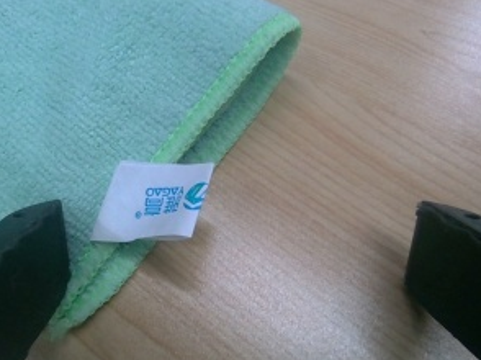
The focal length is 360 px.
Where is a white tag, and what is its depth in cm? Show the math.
Location: (156, 192)
Endpoints: (151, 237), (153, 163)
Apparent size = sqrt((153 - 151)^2 + (237 - 163)^2) = 74 px
True size: about 1.7 cm
Depth = focal length * true size / apparent size = 360 * 1.7 / 74 = 8.3 cm
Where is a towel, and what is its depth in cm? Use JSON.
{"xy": [43, 89], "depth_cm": 9.7}
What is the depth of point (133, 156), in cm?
8.9
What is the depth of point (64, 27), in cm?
11.2
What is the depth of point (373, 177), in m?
0.111
